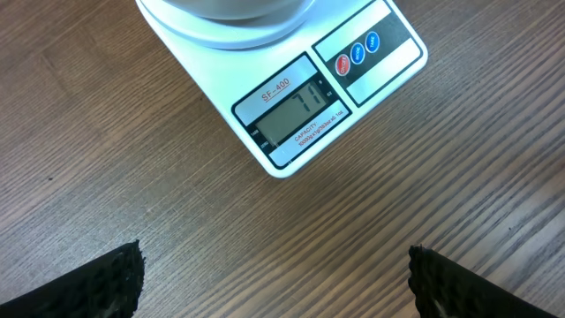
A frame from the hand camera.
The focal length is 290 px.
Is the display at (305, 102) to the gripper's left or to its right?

right

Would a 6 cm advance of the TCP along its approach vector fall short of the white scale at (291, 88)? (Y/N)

Y

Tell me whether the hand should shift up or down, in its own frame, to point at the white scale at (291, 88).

up

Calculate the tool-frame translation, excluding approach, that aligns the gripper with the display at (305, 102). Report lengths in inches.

right by 0.6 in and up by 0.8 in

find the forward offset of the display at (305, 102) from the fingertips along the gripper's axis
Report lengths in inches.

5.0 in

